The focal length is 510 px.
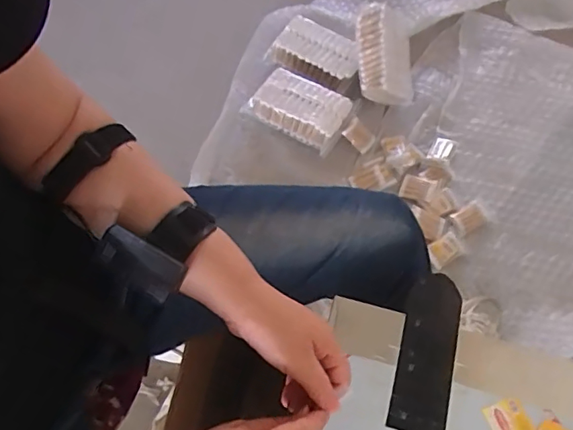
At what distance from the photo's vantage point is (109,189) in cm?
40.3

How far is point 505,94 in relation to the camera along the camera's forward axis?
120.3cm

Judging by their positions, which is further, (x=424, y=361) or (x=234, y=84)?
(x=234, y=84)

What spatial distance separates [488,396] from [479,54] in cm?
99.1

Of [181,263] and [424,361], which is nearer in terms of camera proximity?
[181,263]

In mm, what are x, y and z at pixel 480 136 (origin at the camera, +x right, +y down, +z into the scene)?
(442, -180, 1155)

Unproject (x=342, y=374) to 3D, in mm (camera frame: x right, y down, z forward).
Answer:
(46, 133, 421)

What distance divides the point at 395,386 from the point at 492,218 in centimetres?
65.5

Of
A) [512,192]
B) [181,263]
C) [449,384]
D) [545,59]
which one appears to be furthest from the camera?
[545,59]

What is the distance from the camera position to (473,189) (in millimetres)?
1114

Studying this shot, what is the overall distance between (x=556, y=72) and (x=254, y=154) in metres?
0.750

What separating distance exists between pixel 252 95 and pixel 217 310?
2.697ft

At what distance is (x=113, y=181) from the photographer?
40.5 centimetres

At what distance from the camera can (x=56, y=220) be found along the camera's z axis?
41.9 cm

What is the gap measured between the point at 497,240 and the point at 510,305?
0.138m

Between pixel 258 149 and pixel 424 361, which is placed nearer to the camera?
pixel 424 361

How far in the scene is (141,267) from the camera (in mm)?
382

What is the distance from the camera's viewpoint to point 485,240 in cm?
107.3

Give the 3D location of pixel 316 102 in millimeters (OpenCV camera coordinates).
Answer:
(66, -250, 1125)

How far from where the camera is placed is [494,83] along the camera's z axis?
1.210 metres

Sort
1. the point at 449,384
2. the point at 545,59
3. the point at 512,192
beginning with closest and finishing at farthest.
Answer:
the point at 449,384 < the point at 512,192 < the point at 545,59

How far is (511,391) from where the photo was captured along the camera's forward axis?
54.2cm

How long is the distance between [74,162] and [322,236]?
0.281m
